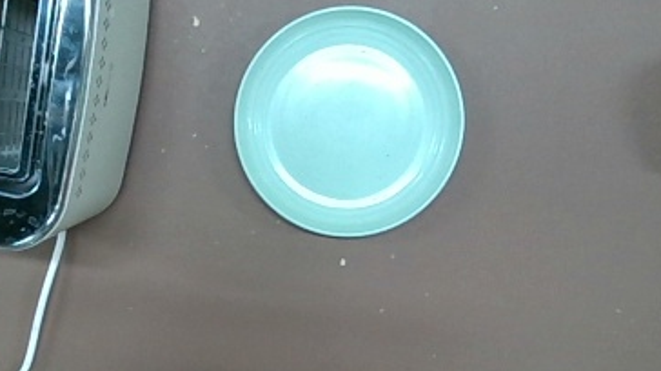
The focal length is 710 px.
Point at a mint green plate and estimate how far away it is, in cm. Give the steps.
Position in the image: (349, 108)
Endpoints: (268, 203), (430, 41)
Span in pixels = √((430 − 268)² + (203 − 41)²) = 229 px
Physical span ≈ 19.8 cm
Distance from the camera = focal length × physical span ÷ span in pixels = 710 × 19.8 ÷ 229 = 61.4 cm
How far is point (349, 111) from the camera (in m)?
0.625
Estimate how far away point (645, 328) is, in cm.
64.9
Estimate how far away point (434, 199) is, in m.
0.640
